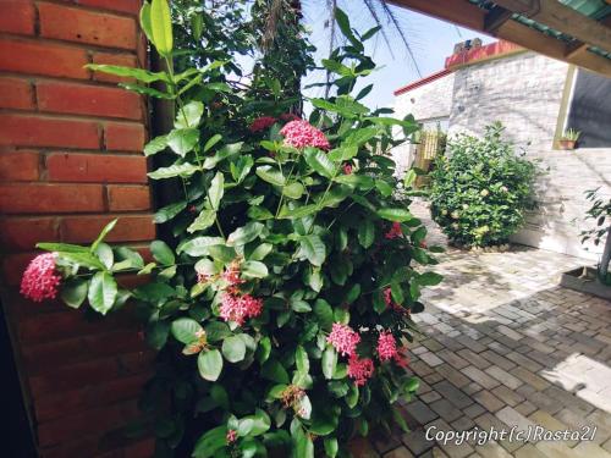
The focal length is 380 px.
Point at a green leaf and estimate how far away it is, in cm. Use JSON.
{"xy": [174, 171], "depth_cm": 74.0}
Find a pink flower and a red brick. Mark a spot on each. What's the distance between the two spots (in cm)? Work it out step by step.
Pink flower: pixel (40, 279), depth ~ 60.2 cm
Red brick: pixel (80, 349), depth ~ 79.1 cm
Difference in the image plane ~ 17.8 cm
Depth difference = 79.1 - 60.2 = 18.9 cm
Total distance = sqrt(difference in the image plane**2 + depth difference**2) = sqrt(17.8**2 + 18.9**2) = 26.0 cm
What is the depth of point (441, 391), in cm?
152.1
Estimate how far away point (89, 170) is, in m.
0.75
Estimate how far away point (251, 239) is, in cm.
75.1
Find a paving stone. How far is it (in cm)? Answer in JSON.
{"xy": [480, 378], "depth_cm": 162.2}
